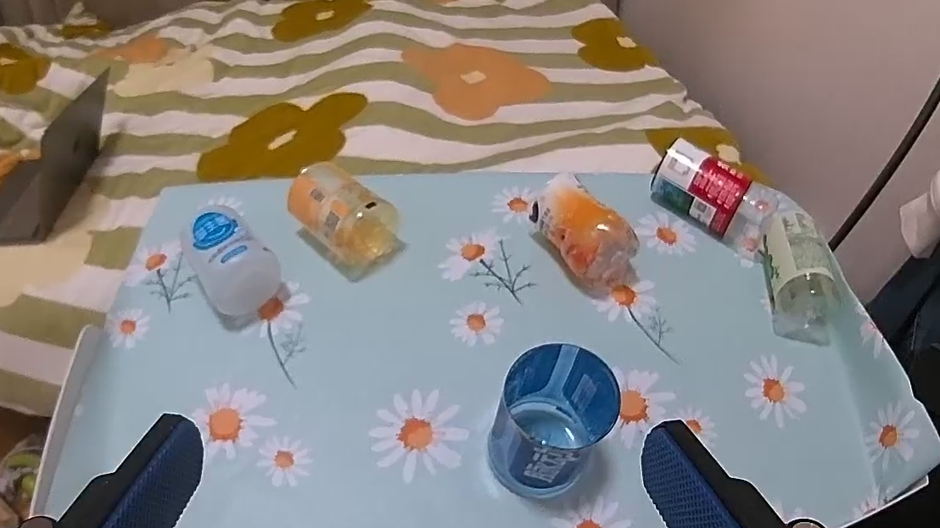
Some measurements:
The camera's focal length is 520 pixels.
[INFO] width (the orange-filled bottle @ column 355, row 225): 5.7 centimetres
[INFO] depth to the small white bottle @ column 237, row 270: 36.3 centimetres
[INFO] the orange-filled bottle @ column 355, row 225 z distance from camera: 39.6 centimetres
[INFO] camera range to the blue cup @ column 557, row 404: 33.4 centimetres
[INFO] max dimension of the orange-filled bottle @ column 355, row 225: 10.2 centimetres
